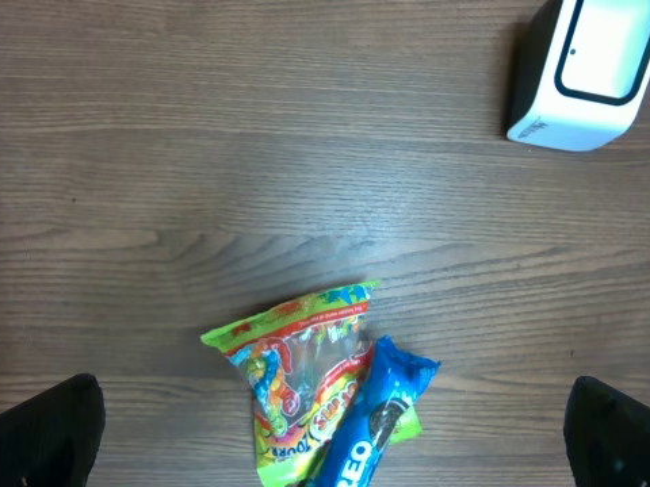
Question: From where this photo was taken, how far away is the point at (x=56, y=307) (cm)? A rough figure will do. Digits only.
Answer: 37

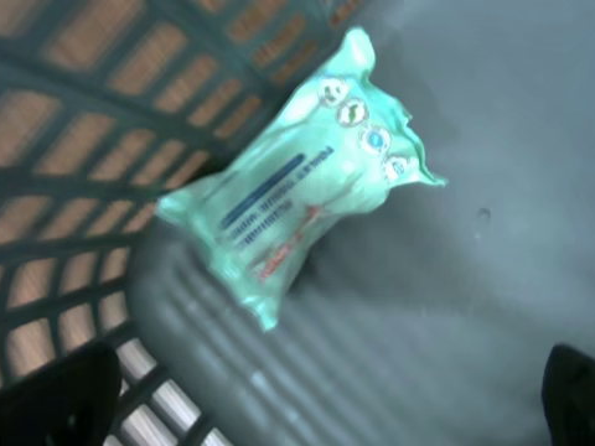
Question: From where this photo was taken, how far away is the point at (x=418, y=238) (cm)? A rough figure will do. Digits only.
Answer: 20

